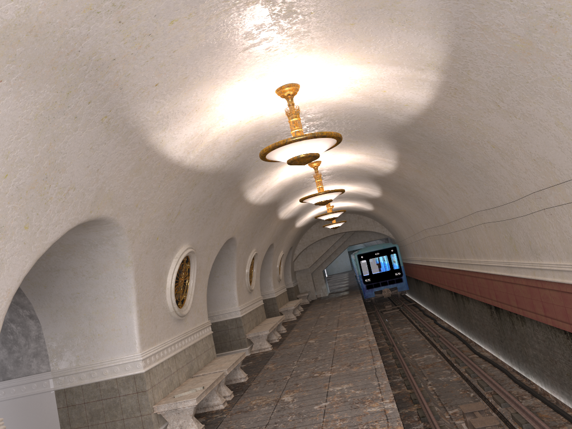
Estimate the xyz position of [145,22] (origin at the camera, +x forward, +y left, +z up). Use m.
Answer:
(3.62, 1.03, 1.41)

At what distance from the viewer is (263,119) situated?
6.80 meters

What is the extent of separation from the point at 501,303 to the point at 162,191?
6.72 m

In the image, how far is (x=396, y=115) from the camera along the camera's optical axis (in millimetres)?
7043

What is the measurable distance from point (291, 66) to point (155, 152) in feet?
5.83

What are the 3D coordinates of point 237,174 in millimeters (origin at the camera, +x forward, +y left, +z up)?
(8509, 840, 686)

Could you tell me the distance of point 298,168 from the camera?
35.3ft

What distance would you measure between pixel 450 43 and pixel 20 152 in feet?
12.2

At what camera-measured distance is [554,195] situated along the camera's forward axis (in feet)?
18.7

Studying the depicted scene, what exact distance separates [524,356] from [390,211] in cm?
944

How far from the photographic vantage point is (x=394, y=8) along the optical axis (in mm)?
4118

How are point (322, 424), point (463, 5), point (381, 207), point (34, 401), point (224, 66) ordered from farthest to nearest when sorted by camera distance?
point (381, 207) → point (34, 401) → point (322, 424) → point (224, 66) → point (463, 5)

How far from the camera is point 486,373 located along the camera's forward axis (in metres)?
9.26

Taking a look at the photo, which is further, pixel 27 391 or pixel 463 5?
pixel 27 391

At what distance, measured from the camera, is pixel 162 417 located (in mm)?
6797

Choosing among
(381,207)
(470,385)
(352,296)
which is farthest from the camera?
(352,296)

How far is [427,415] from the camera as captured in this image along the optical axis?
319 inches

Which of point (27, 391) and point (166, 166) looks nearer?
point (166, 166)

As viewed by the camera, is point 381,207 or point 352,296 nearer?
point 381,207

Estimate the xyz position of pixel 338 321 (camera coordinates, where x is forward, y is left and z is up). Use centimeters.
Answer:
(1516, -162, -327)

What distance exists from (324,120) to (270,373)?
16.4 feet

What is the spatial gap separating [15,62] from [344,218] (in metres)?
22.3

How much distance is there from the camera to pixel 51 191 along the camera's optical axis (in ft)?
14.0
